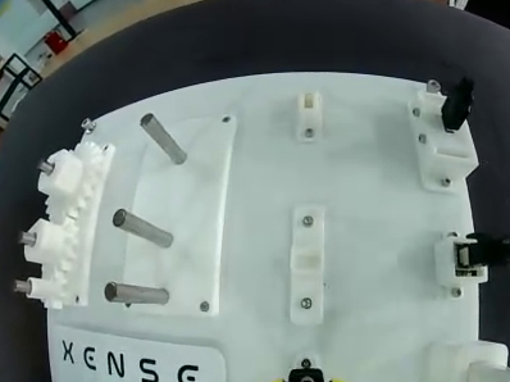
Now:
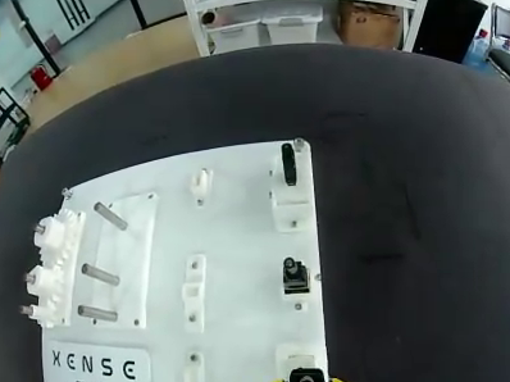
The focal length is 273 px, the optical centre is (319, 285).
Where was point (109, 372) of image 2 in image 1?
[153, 379]
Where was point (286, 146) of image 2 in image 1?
[466, 78]
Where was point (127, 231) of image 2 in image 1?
[186, 165]
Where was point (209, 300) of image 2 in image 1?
[330, 277]
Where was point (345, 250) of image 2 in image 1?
[493, 226]
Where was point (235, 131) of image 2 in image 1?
[338, 59]
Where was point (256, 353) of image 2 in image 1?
[398, 354]
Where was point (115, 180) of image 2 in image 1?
[166, 102]
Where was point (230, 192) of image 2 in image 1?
[351, 127]
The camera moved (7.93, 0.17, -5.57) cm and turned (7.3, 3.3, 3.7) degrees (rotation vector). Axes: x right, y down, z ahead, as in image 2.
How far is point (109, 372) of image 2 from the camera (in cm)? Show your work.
In image 1: (153, 379)
Lens distortion: too large to triangulate
Estimated depth ≈ 16.8 cm
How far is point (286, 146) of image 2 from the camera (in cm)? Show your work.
In image 1: (466, 78)
Lens distortion: too large to triangulate
Estimated depth ≈ 15.8 cm
